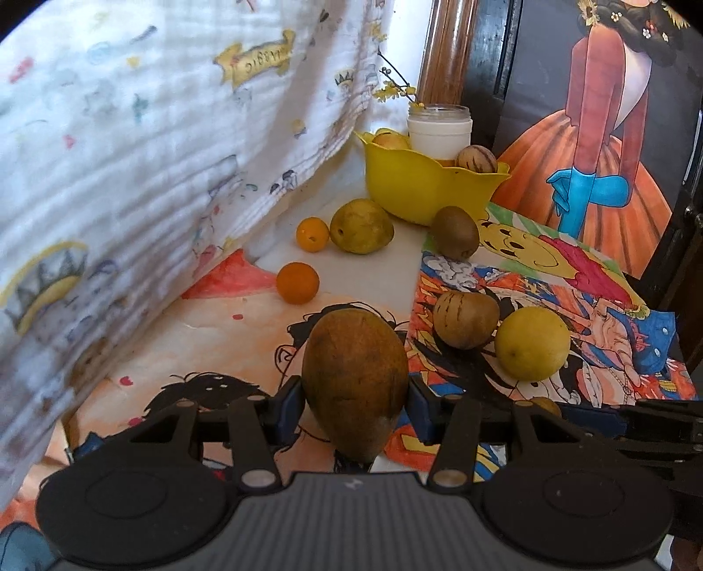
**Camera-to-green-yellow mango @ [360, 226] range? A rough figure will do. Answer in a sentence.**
Along the camera's viewing axis, the green-yellow mango @ [360, 226] is 12 in out.

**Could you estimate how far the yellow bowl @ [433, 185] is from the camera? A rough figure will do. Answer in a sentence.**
From the lens, the yellow bowl @ [433, 185] is about 13 in away.

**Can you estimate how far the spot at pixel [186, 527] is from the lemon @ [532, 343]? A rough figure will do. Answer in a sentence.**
The Euclidean distance from the lemon @ [532, 343] to the spot at pixel [186, 527] measures 8 in.

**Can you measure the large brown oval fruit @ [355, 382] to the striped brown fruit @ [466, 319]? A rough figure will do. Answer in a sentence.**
In the real scene, the large brown oval fruit @ [355, 382] and the striped brown fruit @ [466, 319] are separated by 4 in, point to point.

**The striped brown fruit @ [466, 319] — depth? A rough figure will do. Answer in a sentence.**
The estimated depth of the striped brown fruit @ [466, 319] from the camera is 8 in.

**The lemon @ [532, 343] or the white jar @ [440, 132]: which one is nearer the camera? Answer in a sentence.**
Of the lemon @ [532, 343] and the white jar @ [440, 132], nearest the camera position is the lemon.

